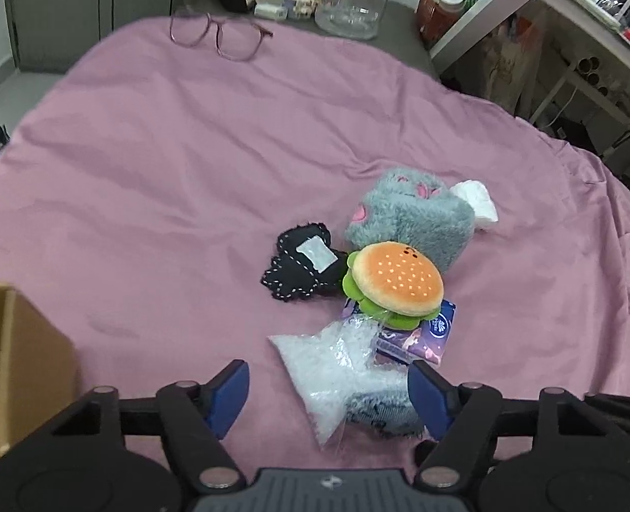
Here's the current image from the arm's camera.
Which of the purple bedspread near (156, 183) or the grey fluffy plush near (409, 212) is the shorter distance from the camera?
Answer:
The grey fluffy plush, by the look of it.
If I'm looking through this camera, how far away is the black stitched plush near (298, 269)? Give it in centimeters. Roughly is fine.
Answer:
Somewhere near 26 centimeters.
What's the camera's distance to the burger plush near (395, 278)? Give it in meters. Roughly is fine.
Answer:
I'd estimate 0.22 meters.
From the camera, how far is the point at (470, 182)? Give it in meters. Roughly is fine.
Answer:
Close to 0.33 meters.
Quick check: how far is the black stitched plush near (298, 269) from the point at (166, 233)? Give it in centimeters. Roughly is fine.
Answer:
Just about 10 centimeters.
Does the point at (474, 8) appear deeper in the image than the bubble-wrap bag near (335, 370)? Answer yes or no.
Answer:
Yes
